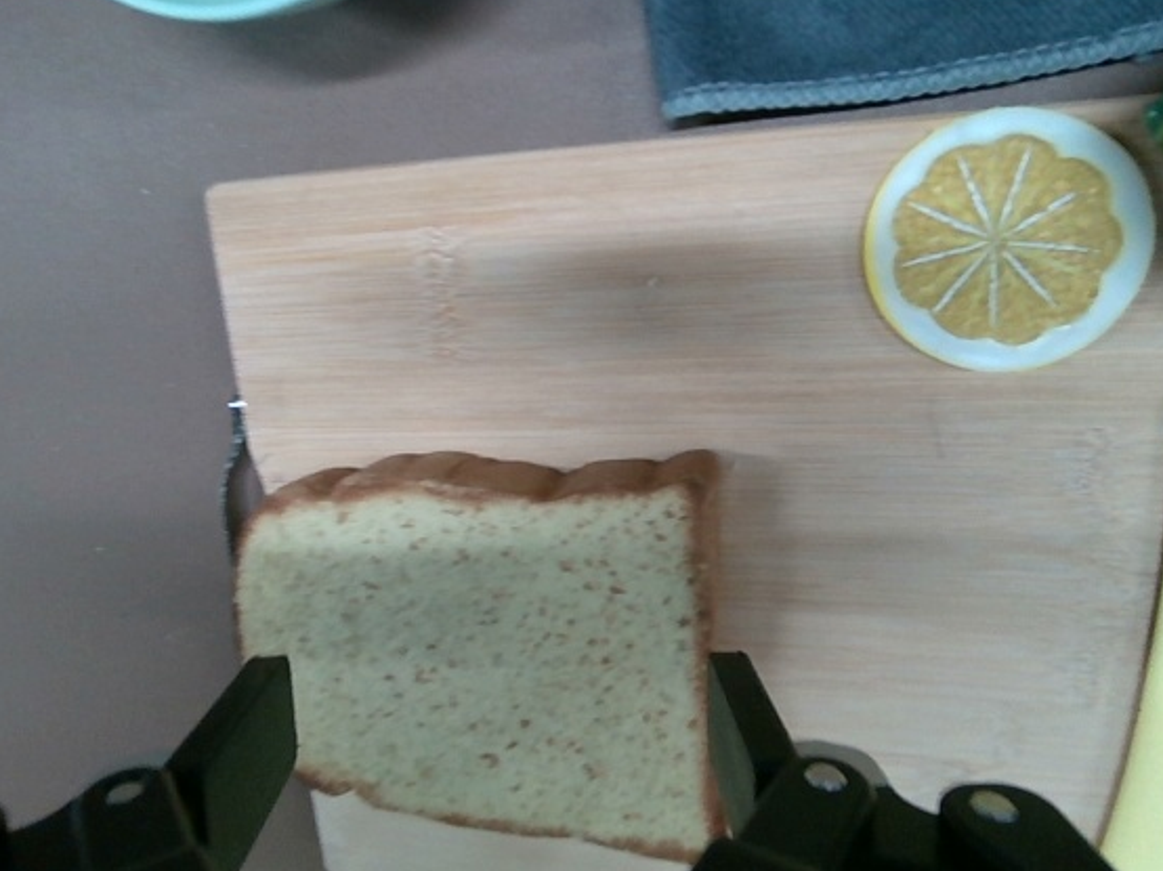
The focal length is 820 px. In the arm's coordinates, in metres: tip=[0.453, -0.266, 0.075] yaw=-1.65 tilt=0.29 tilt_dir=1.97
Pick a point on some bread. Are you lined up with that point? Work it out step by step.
Bread: pixel (492, 626)
Going straight down, the gripper lands at: (562, 561)
Error right in the picture ≈ -0.019 m
Error up in the picture ≈ -0.022 m
Picture right, in the arm's axes = (cos(yaw), sin(yaw)) = (cos(-1.65), sin(-1.65)) = (-0.079, -0.997)
Picture up, in the arm's axes = (-sin(yaw), cos(yaw)) = (0.997, -0.079)
Move = error right × picture right + error up × picture up = -0.019 × (-0.079, -0.997) + (-0.022) × (0.997, -0.079) = (-0.020, 0.021) m
Goal = tip + move = (0.453, -0.266) + (-0.020, 0.021) = (0.433, -0.245) m
Length of the move = √((-0.020)² + 0.021²) = 0.029 m
Lined up (within 0.02 m)? 0.029 ≥ 0.02, so no
